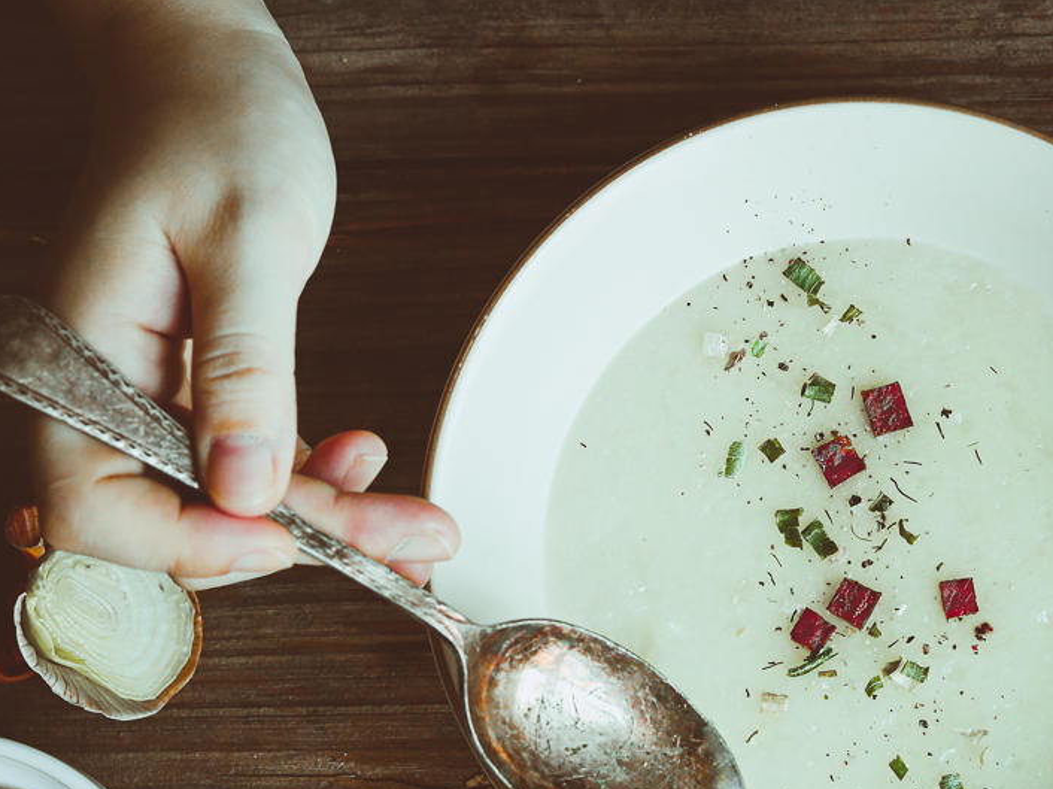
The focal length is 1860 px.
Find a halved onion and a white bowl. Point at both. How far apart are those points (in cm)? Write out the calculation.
Halved onion: pixel (108, 633), depth ≈ 43.6 cm
White bowl: pixel (1049, 255), depth ≈ 47.0 cm
Difference across the image ≈ 24.2 cm
Depth difference = 47.0 - 43.6 = 3.4 cm
Straight-line distance = sqrt(difference across the image^2 + depth difference^2) = sqrt(24.2^2 + 3.4^2) = 24.4 cm
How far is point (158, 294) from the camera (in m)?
0.404
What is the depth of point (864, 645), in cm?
45.4
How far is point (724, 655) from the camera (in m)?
0.454
